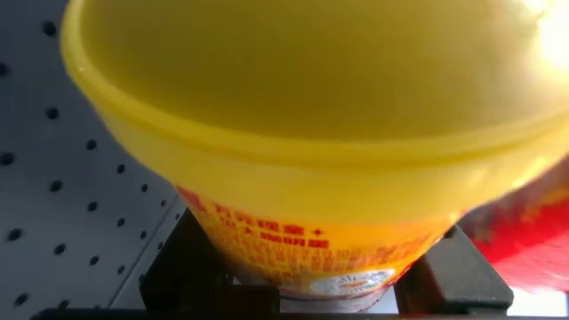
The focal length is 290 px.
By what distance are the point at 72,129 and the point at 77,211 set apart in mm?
46

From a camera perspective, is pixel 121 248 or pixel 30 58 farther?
pixel 121 248

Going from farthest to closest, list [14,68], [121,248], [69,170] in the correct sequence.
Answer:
[121,248] > [69,170] > [14,68]

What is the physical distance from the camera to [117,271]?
0.195 meters

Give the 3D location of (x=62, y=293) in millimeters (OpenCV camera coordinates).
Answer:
(-123, 72, 162)

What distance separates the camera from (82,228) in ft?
0.529

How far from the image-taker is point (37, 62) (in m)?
0.121

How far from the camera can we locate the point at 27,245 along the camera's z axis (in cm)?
13.7

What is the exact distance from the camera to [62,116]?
0.136 metres

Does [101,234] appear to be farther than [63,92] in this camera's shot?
Yes

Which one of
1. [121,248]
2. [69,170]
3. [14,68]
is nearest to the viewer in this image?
[14,68]

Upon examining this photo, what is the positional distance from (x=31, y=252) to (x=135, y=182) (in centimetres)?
6.3

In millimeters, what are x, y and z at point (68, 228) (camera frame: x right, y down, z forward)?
(-114, 34, 154)

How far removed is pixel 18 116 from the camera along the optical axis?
120 mm

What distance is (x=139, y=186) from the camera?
19.2 cm

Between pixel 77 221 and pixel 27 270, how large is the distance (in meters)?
0.029

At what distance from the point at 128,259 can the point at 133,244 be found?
0.010 meters

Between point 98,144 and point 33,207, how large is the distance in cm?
4.1

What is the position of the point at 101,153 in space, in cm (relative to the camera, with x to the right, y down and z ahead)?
(-10.0, -0.6, 16.0)

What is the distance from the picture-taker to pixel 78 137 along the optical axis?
14.6 cm

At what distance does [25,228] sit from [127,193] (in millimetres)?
56

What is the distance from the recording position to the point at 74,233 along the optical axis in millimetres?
158

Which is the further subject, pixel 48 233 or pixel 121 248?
pixel 121 248
